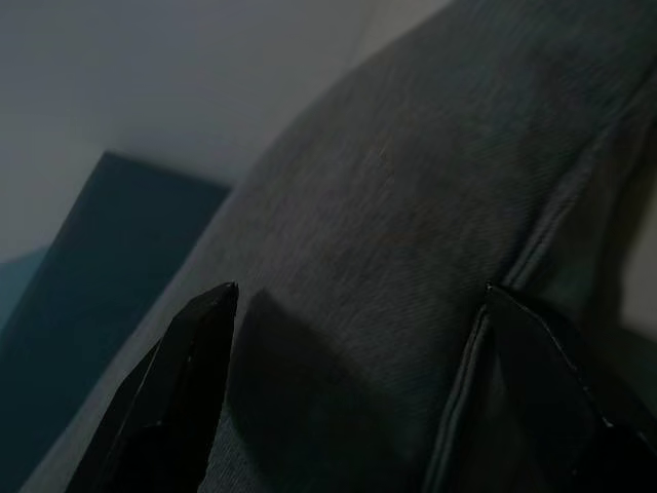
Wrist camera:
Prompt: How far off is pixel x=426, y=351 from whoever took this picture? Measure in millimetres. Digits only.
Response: 96

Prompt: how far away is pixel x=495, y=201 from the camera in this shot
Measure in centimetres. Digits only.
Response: 10.4

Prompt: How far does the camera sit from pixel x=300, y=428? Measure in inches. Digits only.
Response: 3.7

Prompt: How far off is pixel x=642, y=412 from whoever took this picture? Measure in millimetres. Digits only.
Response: 63

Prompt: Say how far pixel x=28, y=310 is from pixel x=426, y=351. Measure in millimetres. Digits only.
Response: 944

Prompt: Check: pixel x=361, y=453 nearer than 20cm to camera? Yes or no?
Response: yes

